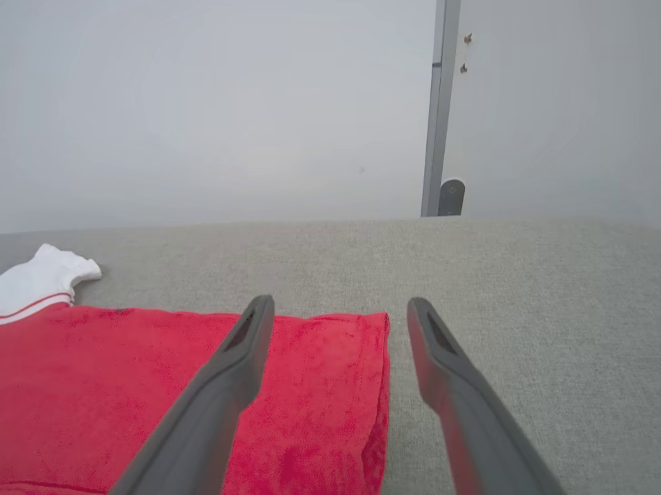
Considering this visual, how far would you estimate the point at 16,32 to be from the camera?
0.464m

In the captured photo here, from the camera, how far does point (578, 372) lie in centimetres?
21.4

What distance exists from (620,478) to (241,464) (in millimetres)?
205

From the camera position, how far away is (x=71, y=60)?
48.8 cm

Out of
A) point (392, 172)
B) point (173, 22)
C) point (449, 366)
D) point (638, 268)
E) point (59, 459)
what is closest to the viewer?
point (449, 366)

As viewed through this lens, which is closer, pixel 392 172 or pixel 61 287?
pixel 61 287

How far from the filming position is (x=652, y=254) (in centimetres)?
30.0

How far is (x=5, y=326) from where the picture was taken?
29.5 centimetres

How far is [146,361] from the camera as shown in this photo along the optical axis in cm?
24.9

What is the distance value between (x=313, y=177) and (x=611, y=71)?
491mm

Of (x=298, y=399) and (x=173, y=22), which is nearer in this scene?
(x=298, y=399)

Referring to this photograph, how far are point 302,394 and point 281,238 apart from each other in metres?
0.177

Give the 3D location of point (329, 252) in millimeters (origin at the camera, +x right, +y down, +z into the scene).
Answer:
(-1, 5, 330)

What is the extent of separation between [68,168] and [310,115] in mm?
474

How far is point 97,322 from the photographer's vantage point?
285 millimetres

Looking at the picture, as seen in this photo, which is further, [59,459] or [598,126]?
[598,126]

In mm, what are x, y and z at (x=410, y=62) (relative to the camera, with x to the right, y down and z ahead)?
(109, -250, 447)

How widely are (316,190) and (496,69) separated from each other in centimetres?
34.7

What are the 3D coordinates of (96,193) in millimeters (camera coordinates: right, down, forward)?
(-456, -106, 652)

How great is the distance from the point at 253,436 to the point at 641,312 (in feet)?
0.978

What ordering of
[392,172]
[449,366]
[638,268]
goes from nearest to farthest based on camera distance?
[449,366] < [638,268] < [392,172]

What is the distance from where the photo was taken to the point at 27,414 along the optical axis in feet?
0.746

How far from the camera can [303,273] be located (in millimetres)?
308
